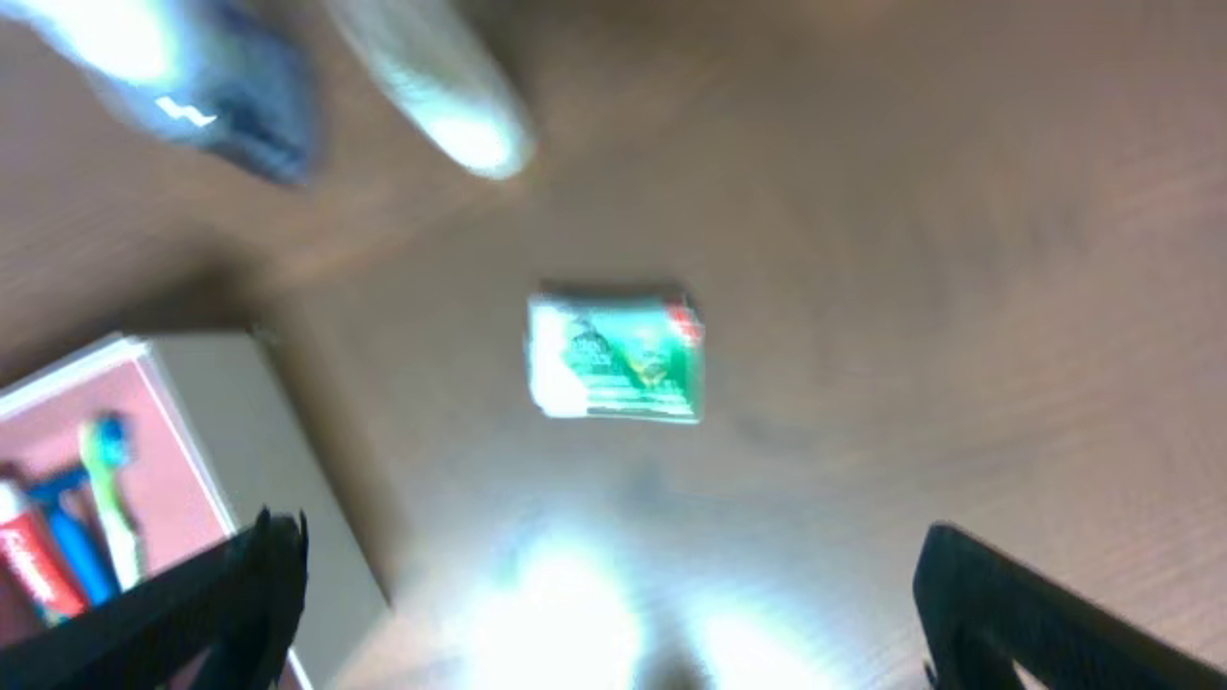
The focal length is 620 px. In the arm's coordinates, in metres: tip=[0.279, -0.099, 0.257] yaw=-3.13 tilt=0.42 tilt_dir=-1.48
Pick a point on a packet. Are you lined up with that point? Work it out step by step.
Packet: at (614, 359)
Spot straight below the gripper: (625, 404)
Gap right in the picture ≈ -0.007 m
Gap up in the picture ≈ 0.025 m
Picture right, in the arm's axes = (cos(yaw), sin(yaw)) = (cos(-3.13), sin(-3.13)) = (-1.000, -0.012)
Picture up, in the arm's axes = (-sin(yaw), cos(yaw)) = (0.012, -1.000)
Move = gap right * picture right + gap up * picture up = -0.007 * (-1.000, -0.012) + 0.025 * (0.012, -1.000) = (0.007, -0.025) m
Goal = tip + move = (0.279, -0.099) + (0.007, -0.025) = (0.286, -0.124) m
Length of the move = sqrt(0.007^2 + (-0.025)^2) = 0.026 m
Lined up (within 0.02 m)? 0.026 >= 0.02, so no
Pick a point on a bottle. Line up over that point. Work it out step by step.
Bottle: at (211, 77)
Spot straight below the gripper: (625, 404)
Gap right in the picture ≈ -0.189 m
Gap up in the picture ≈ 0.154 m
Picture right, in the arm's axes = (cos(yaw), sin(yaw)) = (cos(-3.13), sin(-3.13)) = (-1.000, -0.012)
Picture up, in the arm's axes = (-sin(yaw), cos(yaw)) = (0.012, -1.000)
Move = gap right * picture right + gap up * picture up = -0.189 * (-1.000, -0.012) + 0.154 * (0.012, -1.000) = (0.191, -0.152) m
Goal = tip + move = (0.279, -0.099) + (0.191, -0.152) = (0.470, -0.251) m
Length of the move = sqrt(0.191^2 + (-0.152)^2) = 0.244 m
Lined up before the move (within 0.02 m)? 0.244 >= 0.02, so no
